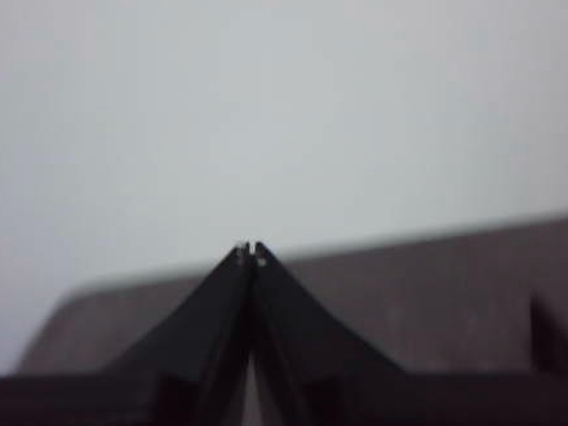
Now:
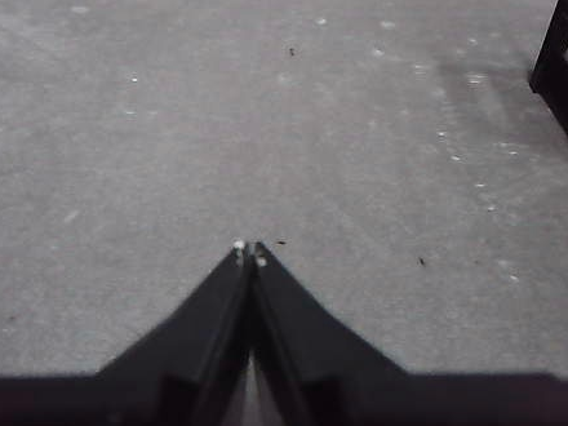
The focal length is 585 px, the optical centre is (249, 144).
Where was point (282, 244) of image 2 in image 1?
out of view
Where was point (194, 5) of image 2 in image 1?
hidden
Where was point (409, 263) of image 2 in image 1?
out of view
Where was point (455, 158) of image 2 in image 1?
out of view
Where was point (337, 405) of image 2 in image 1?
on the gripper
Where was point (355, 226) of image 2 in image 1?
out of view
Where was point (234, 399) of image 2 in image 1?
on the gripper
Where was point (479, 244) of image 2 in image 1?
out of view
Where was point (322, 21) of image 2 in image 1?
hidden
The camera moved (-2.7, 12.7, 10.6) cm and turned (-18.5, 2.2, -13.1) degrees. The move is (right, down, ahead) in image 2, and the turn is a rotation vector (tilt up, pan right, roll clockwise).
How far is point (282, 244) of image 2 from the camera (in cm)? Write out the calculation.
In image 1: out of view, so can't triangulate
Depth: about 30.8 cm
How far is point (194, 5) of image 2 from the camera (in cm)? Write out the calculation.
In image 1: hidden, so can't triangulate
Depth: about 59.2 cm
